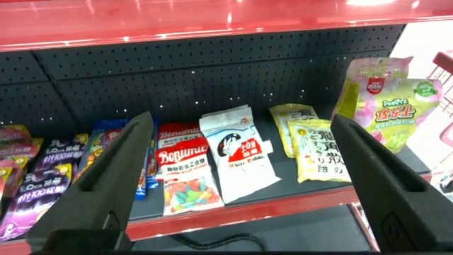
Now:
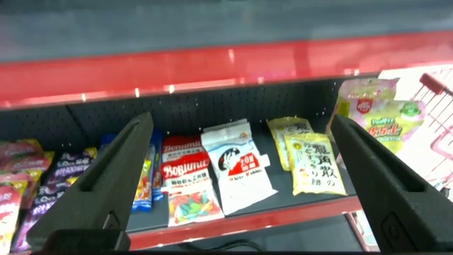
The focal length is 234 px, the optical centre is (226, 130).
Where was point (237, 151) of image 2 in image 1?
[238, 137]
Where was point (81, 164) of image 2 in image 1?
[72, 151]
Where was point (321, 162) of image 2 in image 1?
[328, 148]
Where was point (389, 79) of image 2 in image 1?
[401, 58]
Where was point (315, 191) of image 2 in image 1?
[322, 178]
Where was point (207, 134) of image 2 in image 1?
[206, 119]
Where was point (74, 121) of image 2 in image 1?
[64, 105]
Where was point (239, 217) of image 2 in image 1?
[240, 205]
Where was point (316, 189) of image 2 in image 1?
[323, 176]
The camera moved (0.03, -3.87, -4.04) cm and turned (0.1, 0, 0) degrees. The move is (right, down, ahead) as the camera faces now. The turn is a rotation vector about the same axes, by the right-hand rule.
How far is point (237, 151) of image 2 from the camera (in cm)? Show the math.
Match in image 1: (238, 137)
Lens distortion: small
Corrected for the turn = (238, 137) rotated by (-0.1, 0, 0) degrees = (238, 137)
Parallax in y = 137 − 151 = -14 px
Pixels from centre = 137 − 130 = 7 px
Depth = (focal length × move down − pixels from centre × move ahead) ÷ parallax = (234 × (-3.87) − 7 × (-4.04)) ÷ (-14) = (-905.58 − (-28.28)) ÷ (-14) = -877.3 ÷ (-14) = 62.7 cm
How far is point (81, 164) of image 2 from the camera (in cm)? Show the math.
Match in image 1: (72, 151)
Lens distortion: small
Corrected for the turn = (72, 151) rotated by (-0.1, 0, 0) degrees = (72, 151)
Parallax in y = 151 − 164 = -13 px
Pixels from centre = 151 − 130 = 21 px
Depth = (focal length × move down − pixels from centre × move ahead) ÷ parallax = (234 × (-3.87) − 21 × (-4.04)) ÷ (-13) = (-905.58 − (-84.84)) ÷ (-13) = -820.74 ÷ (-13) = 63.1 cm
